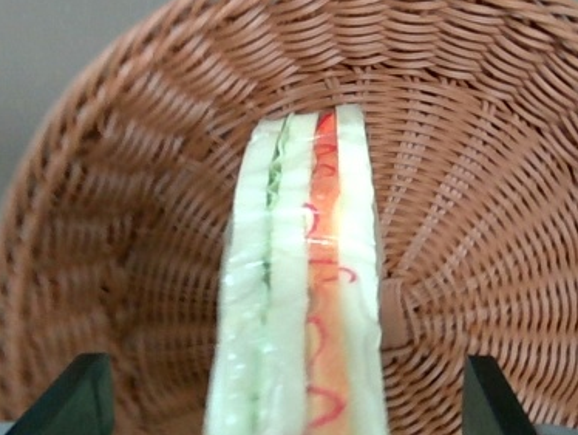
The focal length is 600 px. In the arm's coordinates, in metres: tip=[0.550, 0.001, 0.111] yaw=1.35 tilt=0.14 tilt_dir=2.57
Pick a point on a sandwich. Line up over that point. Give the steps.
Sandwich: at (302, 305)
Going straight down, the gripper lands at: (292, 364)
Gap right in the image ≈ 0.002 m
Gap up in the image ≈ 0.012 m
Image right, in the arm's axes = (cos(yaw), sin(yaw)) = (cos(1.35), sin(1.35)) = (0.219, 0.976)
Image up, in the arm's axes = (-sin(yaw), cos(yaw)) = (-0.976, 0.219)
Move = gap right * image right + gap up * image up = 0.002 * (0.219, 0.976) + 0.012 * (-0.976, 0.219) = (-0.011, 0.005) m
Goal = tip + move = (0.550, 0.001) + (-0.011, 0.005) = (0.539, 0.006) m
Distance to move = sqrt((-0.011)^2 + 0.005^2) = 0.012 m
Lined up before moving (within 0.02 m)? 0.012 < 0.02, so yes
